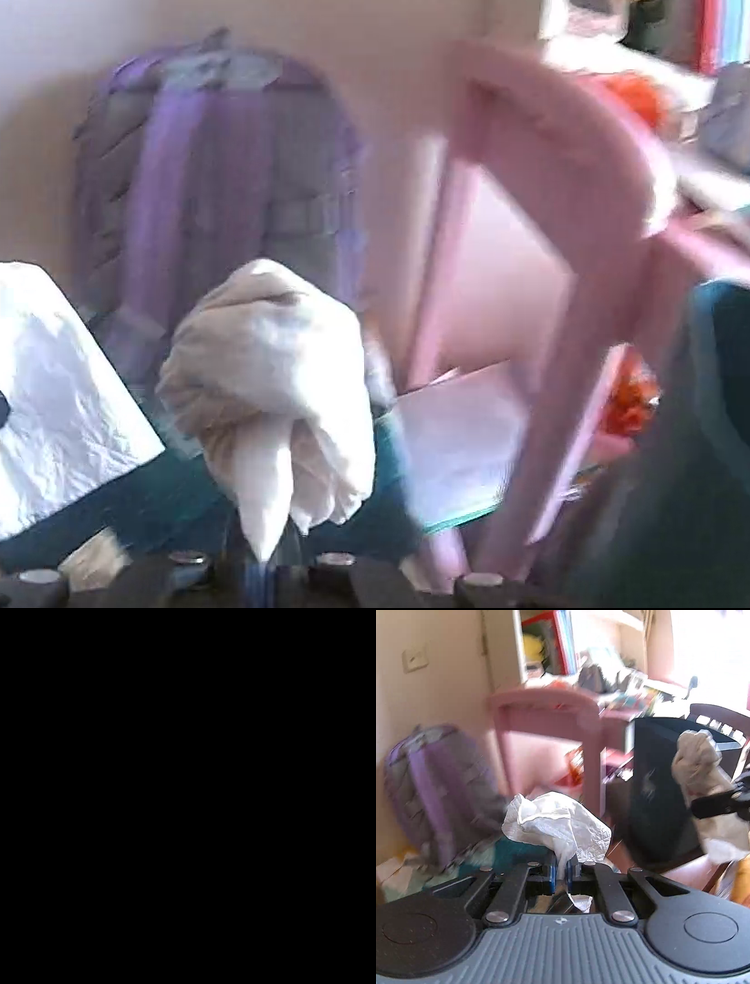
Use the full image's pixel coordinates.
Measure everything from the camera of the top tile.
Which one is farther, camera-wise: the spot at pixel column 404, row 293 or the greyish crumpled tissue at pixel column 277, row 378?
the spot at pixel column 404, row 293
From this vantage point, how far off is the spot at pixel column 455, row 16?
~0.832 m
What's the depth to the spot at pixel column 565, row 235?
~0.581 m
